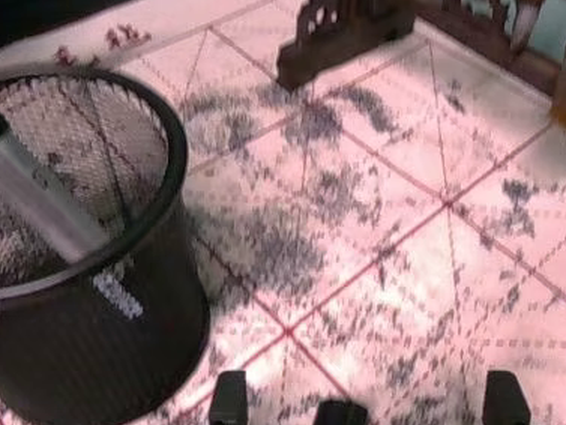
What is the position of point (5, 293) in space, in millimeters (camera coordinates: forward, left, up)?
(144, 64, -19)

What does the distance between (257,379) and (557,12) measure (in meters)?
0.275

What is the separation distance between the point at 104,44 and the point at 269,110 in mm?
118

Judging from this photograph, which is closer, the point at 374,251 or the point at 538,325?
the point at 538,325

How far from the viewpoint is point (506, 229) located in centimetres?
27.4

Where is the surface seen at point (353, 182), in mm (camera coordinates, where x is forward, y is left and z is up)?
(295, -36, 15)

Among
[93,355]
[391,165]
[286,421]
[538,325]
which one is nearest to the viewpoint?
[93,355]

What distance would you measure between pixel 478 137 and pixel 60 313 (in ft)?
0.770

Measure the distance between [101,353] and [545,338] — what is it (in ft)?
0.565

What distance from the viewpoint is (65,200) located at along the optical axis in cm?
20.2

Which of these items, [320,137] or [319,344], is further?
[320,137]

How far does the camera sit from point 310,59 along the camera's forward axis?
335 millimetres

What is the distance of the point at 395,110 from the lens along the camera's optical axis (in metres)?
0.329

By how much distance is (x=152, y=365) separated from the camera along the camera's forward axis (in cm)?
20.6

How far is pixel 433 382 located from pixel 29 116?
0.582 ft

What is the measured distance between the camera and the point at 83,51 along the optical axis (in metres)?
0.366

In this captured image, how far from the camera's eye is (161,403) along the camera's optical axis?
22.5 centimetres

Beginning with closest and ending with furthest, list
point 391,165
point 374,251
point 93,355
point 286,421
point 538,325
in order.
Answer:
point 93,355 → point 286,421 → point 538,325 → point 374,251 → point 391,165

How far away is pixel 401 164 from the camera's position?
0.302 m

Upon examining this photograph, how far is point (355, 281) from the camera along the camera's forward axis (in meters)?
0.257

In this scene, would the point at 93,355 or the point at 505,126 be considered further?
the point at 505,126

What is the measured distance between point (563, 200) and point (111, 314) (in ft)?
0.729

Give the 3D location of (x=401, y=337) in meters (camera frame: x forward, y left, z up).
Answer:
(0.240, -0.049, -0.051)
